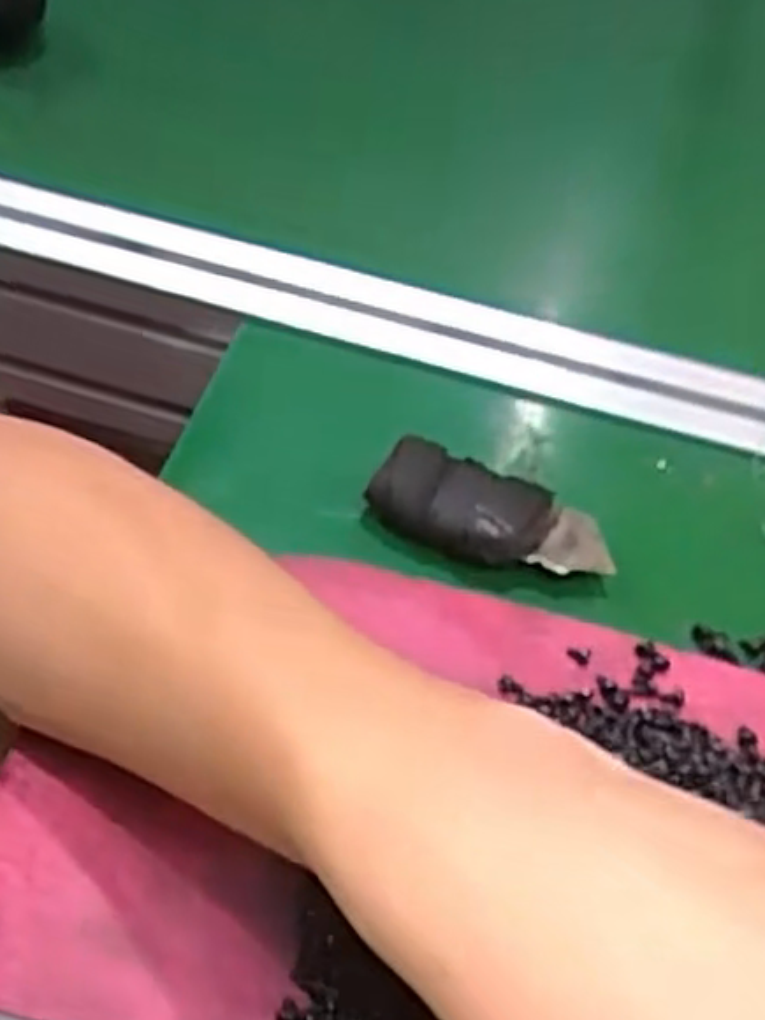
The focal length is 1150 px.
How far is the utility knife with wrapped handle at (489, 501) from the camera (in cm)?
34.7
